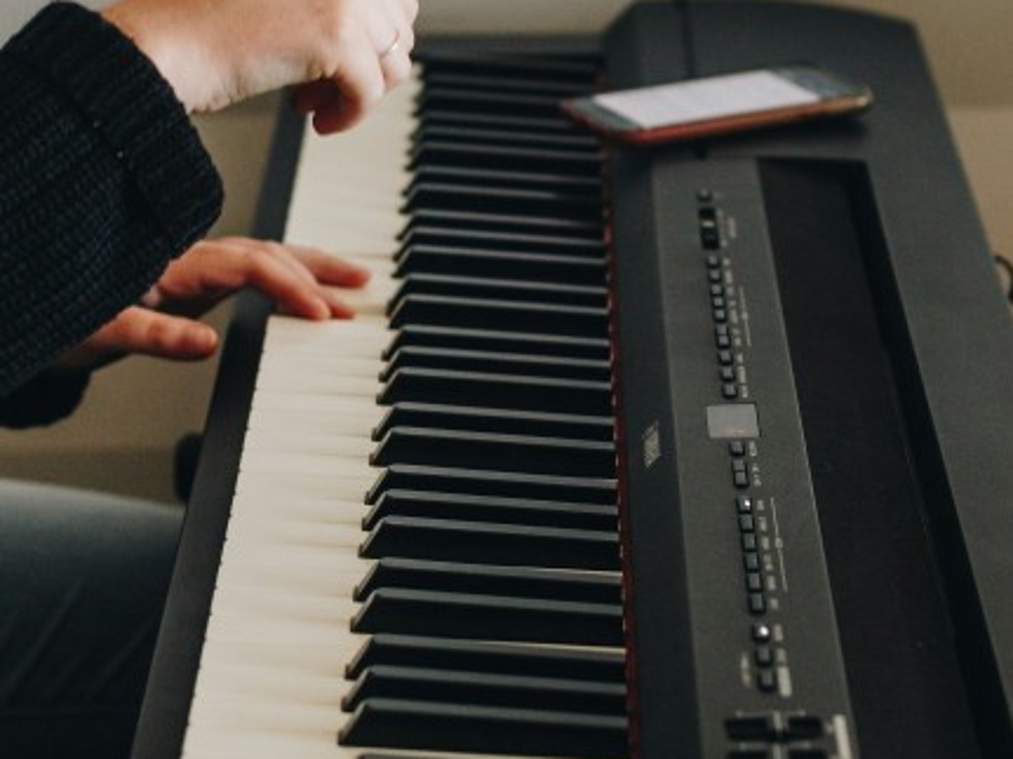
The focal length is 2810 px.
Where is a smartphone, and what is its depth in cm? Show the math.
Location: (718, 104)
Endpoints: (569, 116), (868, 90)
Apparent size = √((868 - 569)² + (116 - 90)²) = 300 px
True size ≈ 12.8 cm
Distance = focal length · true size / apparent size = 2810 · 12.8 / 300 = 119.9 cm
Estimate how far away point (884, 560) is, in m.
0.972
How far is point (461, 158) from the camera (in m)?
1.234
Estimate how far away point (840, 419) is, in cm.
103.4
